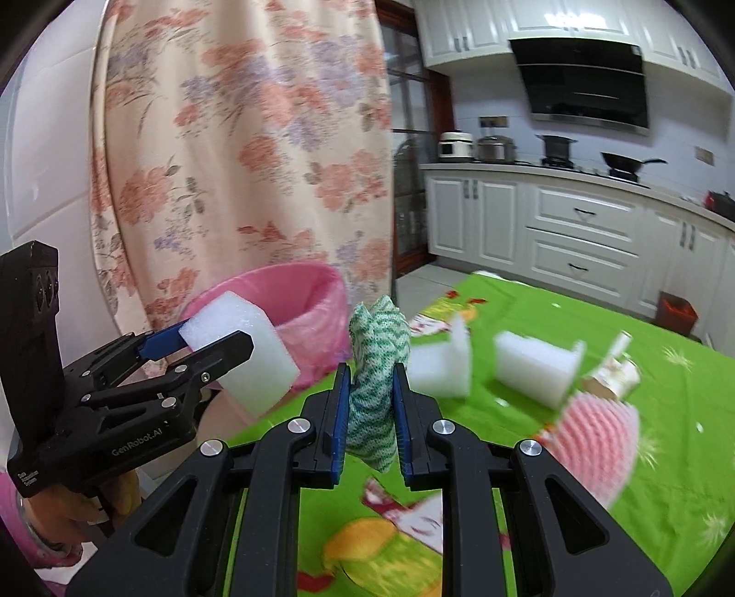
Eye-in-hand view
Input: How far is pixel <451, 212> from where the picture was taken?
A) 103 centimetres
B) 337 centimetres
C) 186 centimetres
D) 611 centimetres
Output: C
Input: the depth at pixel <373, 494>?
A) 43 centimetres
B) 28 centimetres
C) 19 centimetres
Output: C
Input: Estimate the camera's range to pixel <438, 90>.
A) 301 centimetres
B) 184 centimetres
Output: B
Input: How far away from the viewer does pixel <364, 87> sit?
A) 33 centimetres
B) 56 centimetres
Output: B
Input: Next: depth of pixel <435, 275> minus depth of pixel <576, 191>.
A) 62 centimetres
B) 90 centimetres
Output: B
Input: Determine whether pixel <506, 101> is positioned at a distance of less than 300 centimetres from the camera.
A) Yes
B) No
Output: A
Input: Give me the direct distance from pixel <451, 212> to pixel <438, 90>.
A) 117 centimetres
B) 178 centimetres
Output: A
